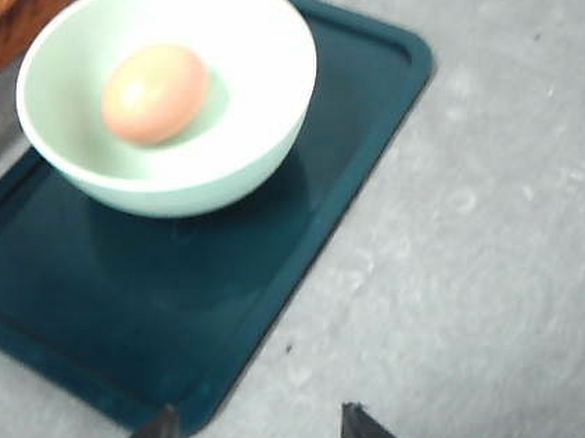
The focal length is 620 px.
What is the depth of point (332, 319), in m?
0.287
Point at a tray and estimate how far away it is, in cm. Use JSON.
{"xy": [144, 313], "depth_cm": 29.0}
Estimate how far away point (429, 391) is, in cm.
26.9
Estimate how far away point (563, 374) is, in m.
0.269
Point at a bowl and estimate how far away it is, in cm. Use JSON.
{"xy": [252, 42], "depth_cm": 31.4}
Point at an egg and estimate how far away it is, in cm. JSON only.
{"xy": [154, 92], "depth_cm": 30.1}
